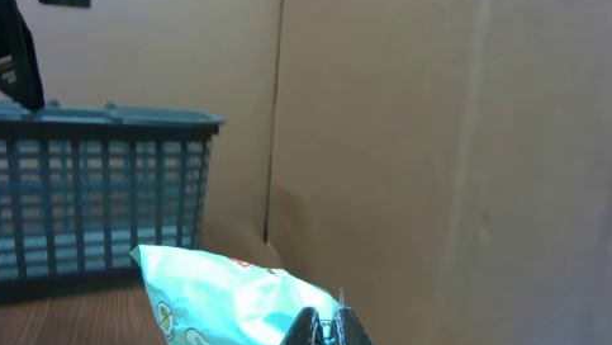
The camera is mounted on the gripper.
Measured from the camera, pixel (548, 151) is 28 centimeters away.
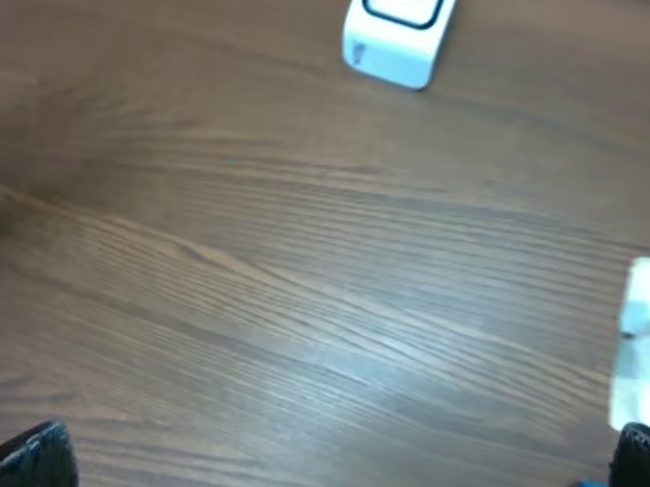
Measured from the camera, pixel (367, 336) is 49 centimeters away.
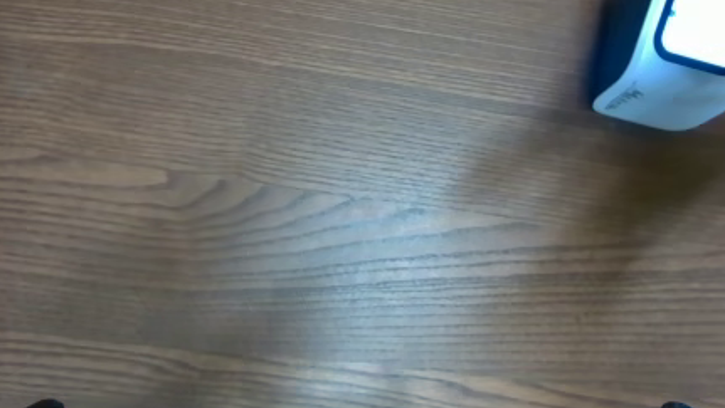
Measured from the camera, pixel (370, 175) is 41 centimeters away.
